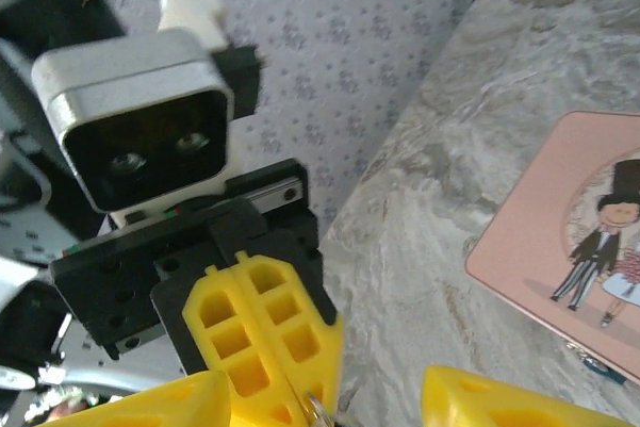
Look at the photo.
<question>On which side, left or right, of the fingers is the cartoon couple at (633,283)?</question>
<answer>To grasp the cartoon couple at (633,283), the jaws have to slide right.</answer>
<question>Determine if the end effector, advanced 7 centimetres along its pointing direction, would still be short of the cartoon couple at (633,283).</question>
<answer>Yes.</answer>
